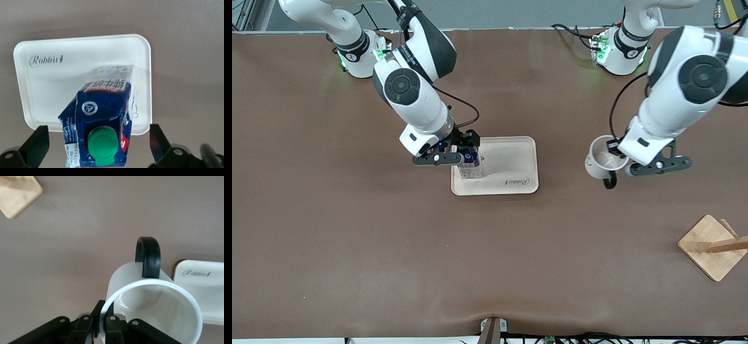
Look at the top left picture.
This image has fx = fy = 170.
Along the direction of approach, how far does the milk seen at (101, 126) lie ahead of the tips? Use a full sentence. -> Looking down the gripper's axis, the fingertips are behind the milk seen at (101, 126) by 0.013 m.
